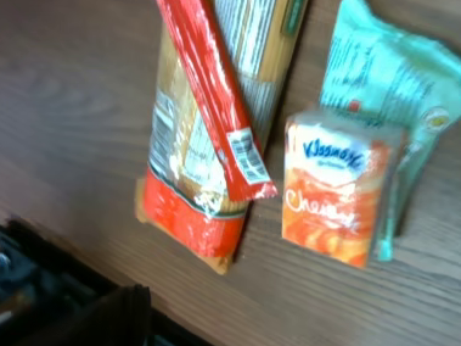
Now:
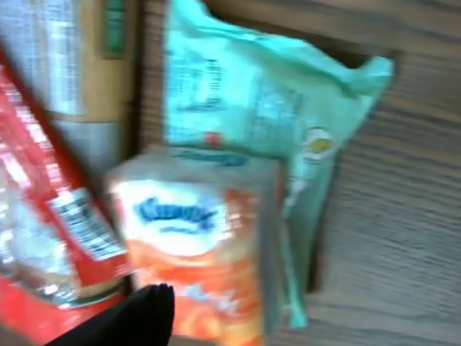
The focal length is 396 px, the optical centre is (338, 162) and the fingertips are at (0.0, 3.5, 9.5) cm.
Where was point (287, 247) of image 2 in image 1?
[395, 194]
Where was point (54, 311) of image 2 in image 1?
[201, 218]
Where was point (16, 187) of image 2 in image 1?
[205, 120]
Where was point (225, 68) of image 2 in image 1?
[376, 55]
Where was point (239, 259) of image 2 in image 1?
[368, 192]
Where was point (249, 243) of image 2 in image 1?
[378, 181]
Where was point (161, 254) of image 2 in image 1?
[313, 180]
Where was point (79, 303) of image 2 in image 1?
[220, 216]
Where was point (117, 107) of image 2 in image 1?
[280, 72]
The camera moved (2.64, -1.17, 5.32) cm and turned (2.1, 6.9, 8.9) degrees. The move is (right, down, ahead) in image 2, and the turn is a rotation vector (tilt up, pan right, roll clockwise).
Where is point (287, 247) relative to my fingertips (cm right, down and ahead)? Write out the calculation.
In image 1: (395, 194)
Lens distortion: small
Corrected for the turn = (395, 194) rotated by (-2.1, -6.9, -8.9) degrees = (353, 203)
Disparity in x = 353 - 287 = 66 px
Pixels from centre = 353 - 338 = 15 px
Depth = (focal length * move right - pixels from centre * move ahead) / disparity = (396 * 2.64 - 15 * 5.32) / 66 = (1045.44 - 79.8) / 66 = 965.64 / 66 = 14.6 cm
Right of the camera = (x - centre x) * depth / focal length = (287 - 338) * 14.6 / 396 = -1.9 cm
Down from the camera = (y - centre y) * depth / focal length = (247 - 162) * 14.6 / 396 = 3.1 cm
Offset = (right, down, depth) - fingertips = (-1.9, 3.1, 14.6) - (0.0, 3.5, 9.5) = (-1.9, -0.4, 5.1) cm
Between the fingers? no
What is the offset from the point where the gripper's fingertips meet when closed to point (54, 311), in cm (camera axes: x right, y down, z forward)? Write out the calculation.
In image 1: (201, 218)
Lens distortion: small
Corrected for the turn = (201, 218) rotated by (-2.1, -6.9, -8.9) degrees = (156, 262)
Disparity in x = 156 - 54 = 102 px
Pixels from centre = 156 - 338 = -182 px
Depth = (focal length * move right - pixels from centre * move ahead) / disparity = (396 * 2.64 - (-182) * 5.32) / 102 = (1045.44 - (-968.24)) / 102 = 2013.68 / 102 = 19.7 cm
Right of the camera ~ -14.3 cm
Down from the camera ~ 7.5 cm
Offset = (right, down, depth) - fingertips = (-14.3, 7.5, 19.7) - (0.0, 3.5, 9.5) = (-14.3, 4.0, 10.2) cm
Between the fingers? no
